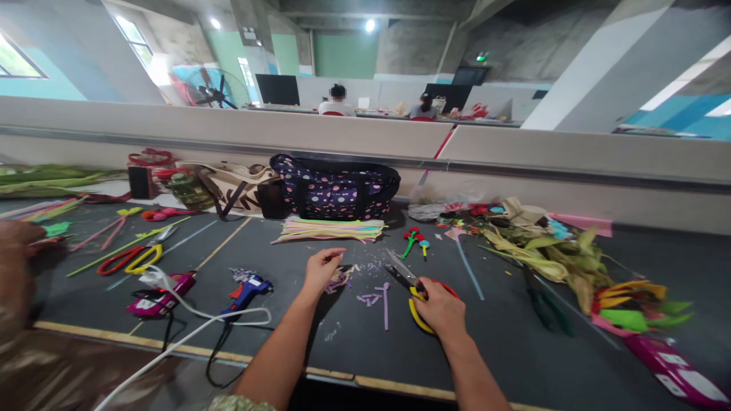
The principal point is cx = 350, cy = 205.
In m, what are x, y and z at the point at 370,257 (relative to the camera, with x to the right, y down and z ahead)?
(0.056, 0.197, 0.515)

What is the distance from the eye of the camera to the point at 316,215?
2.063ft

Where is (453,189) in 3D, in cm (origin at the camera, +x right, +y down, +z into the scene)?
(36.4, -7.5, 64.1)

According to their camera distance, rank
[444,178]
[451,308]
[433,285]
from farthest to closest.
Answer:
[444,178] > [433,285] > [451,308]

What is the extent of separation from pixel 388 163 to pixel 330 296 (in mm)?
524

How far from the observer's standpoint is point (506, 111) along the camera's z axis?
2.810 metres

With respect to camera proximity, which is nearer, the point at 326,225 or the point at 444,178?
the point at 326,225

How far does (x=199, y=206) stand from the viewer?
27.89 inches

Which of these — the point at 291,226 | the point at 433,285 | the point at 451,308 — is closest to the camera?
the point at 451,308

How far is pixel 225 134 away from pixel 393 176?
0.544 m

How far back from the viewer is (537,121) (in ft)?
5.817

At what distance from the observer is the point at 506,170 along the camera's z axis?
0.586m

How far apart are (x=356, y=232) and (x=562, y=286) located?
56.8 cm

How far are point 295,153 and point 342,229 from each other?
38.1cm

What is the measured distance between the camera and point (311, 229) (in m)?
0.560

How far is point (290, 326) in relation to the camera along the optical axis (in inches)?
12.07

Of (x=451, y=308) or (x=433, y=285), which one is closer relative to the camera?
(x=451, y=308)

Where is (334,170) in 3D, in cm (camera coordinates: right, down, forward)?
(-5.0, -14.0, 55.1)

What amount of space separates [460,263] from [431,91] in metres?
3.632

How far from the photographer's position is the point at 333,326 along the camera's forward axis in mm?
365

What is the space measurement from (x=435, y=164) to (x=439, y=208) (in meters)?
0.207

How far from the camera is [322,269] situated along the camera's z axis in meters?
0.368

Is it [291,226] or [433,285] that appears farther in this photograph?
[291,226]
